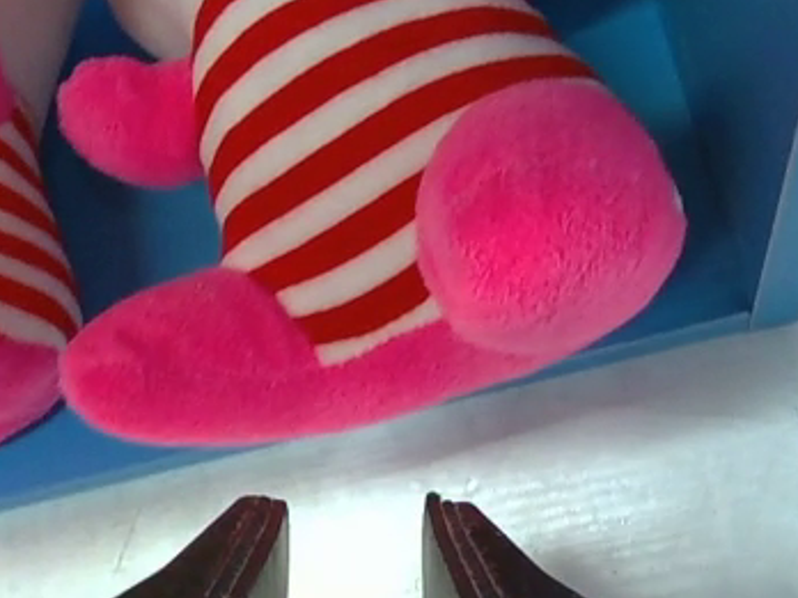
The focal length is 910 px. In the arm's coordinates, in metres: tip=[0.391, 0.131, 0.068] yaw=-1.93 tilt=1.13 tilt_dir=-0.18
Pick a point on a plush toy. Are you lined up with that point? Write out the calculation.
Plush toy: at (448, 211)
Where the gripper would land if it went straight down: (446, 536)
Gap right in the image ~ 0.023 m
Gap up in the image ~ 0.043 m
Image right, in the arm's axes = (cos(yaw), sin(yaw)) = (cos(-1.93), sin(-1.93)) = (-0.352, -0.936)
Image up, in the arm's axes = (-sin(yaw), cos(yaw)) = (0.936, -0.352)
Move = gap right * image right + gap up * image up = 0.023 * (-0.352, -0.936) + 0.043 * (0.936, -0.352) = (0.032, -0.037) m
Goal = tip + move = (0.391, 0.131) + (0.032, -0.037) = (0.423, 0.094) m
Distance to move = sqrt(0.032**2 + (-0.037)**2) = 0.049 m
Lined up (within 0.02 m)? 0.049 >= 0.02, so no
